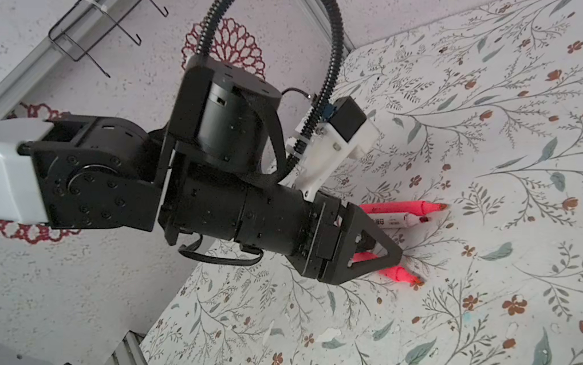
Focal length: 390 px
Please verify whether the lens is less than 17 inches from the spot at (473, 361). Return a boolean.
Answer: true
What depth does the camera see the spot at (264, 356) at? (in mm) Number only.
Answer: 430
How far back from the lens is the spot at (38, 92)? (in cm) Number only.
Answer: 67.1
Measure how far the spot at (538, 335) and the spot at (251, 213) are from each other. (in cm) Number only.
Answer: 22.9
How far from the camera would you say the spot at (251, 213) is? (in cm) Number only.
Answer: 31.2
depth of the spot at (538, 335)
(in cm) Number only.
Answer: 24.3
